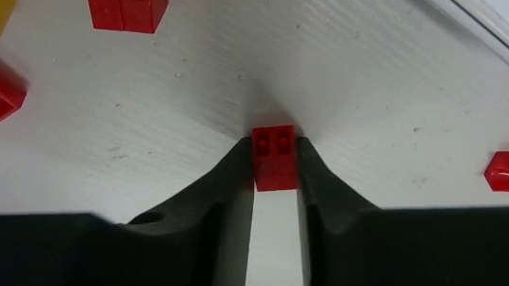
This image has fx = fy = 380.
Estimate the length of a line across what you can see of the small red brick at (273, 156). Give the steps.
Physical size ≈ 2.6 cm
Edges: (271, 126), (276, 190)
Size in pixels = √((276 − 271)² + (190 − 126)²) = 64 px
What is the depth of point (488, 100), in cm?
14.1
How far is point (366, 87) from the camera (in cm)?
13.4
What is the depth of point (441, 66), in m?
0.129
